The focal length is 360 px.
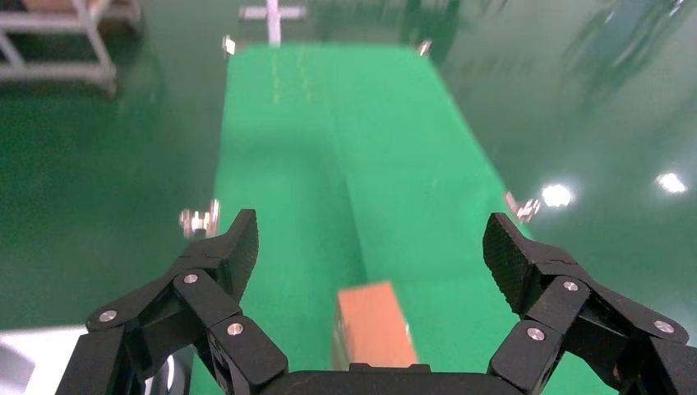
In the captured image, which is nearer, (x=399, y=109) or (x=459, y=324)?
(x=459, y=324)

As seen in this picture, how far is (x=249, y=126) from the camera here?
0.91 m

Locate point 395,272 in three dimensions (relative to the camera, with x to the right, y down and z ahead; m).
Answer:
(0.079, 0.126, 0.636)

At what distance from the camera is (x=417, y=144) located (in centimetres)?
85.2

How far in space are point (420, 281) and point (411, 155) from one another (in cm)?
31.8

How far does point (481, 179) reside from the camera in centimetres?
77.7

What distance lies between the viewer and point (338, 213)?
0.73 meters

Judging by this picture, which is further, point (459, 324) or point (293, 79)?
point (293, 79)

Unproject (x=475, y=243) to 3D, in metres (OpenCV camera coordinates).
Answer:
(0.233, 0.080, 0.671)

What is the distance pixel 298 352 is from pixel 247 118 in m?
0.62

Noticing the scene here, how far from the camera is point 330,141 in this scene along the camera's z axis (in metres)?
0.87

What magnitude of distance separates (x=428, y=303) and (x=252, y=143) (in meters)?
0.55

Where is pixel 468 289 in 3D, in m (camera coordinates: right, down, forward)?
(0.200, 0.150, 0.612)

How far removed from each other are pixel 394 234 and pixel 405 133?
300 mm

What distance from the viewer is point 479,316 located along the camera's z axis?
22.82 inches

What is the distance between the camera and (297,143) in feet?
2.84

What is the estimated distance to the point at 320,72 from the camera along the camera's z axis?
1060mm

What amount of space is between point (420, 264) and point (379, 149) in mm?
314

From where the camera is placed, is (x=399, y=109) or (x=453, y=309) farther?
(x=399, y=109)

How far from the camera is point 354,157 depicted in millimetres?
829

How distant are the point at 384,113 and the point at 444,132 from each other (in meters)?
0.16
